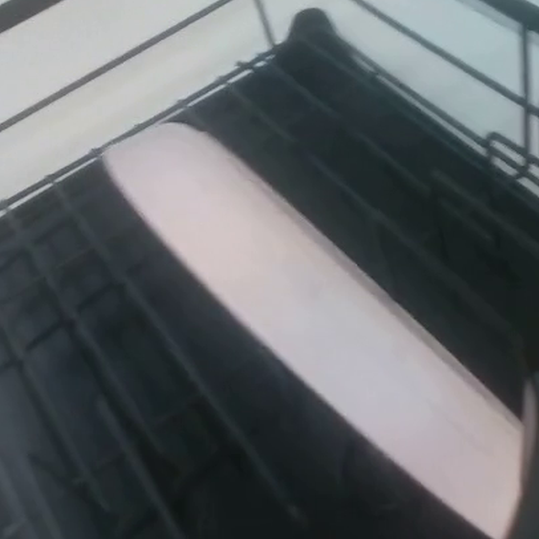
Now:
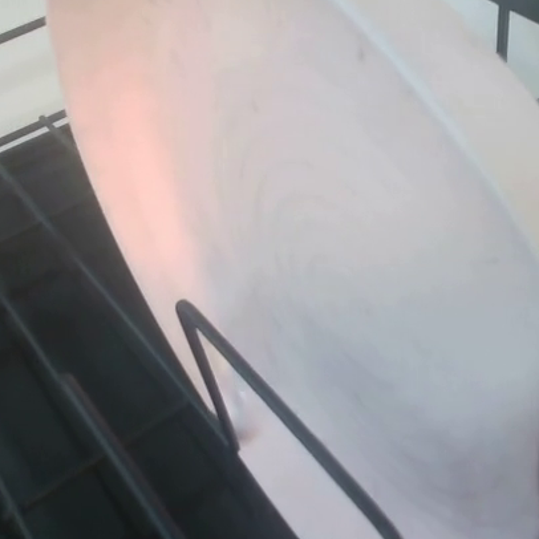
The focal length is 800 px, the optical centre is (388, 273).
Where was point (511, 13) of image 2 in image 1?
[531, 32]
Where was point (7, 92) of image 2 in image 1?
[152, 84]
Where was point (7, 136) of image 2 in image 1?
[155, 119]
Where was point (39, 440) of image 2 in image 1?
[210, 350]
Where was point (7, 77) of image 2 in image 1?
[152, 72]
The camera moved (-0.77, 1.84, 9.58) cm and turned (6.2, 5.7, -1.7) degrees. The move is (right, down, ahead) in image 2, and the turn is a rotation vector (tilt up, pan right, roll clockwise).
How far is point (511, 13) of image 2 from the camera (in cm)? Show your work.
Same point in image 1: (531, 32)
Lens distortion: small
With the camera's turn undone = (531, 32) rotated by (-6.2, -5.7, 1.7) degrees = (453, 129)
Shift in y = 129 - 13 = 116 px
Pixels from centre = 129 - 273 = -144 px
Depth = (focal length * move down - pixels from centre * move ahead) / shift = (800 * 1.84 - (-144) * 9.58) / 116 = (1472 - (-1379.52)) / 116 = 2851.52 / 116 = 24.6 cm
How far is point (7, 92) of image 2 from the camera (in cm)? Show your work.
Same point in image 1: (152, 84)
Lens distortion: small
With the camera's turn undone = (152, 84) rotated by (-6.2, -5.7, 1.7) degrees = (73, 160)
Shift in y = 160 - 92 = 68 px
Pixels from centre = 160 - 273 = -113 px
Depth = (focal length * move down - pixels from centre * move ahead) / shift = (800 * 1.84 - (-113) * 9.58) / 68 = (1472 - (-1082.54)) / 68 = 2554.54 / 68 = 37.6 cm
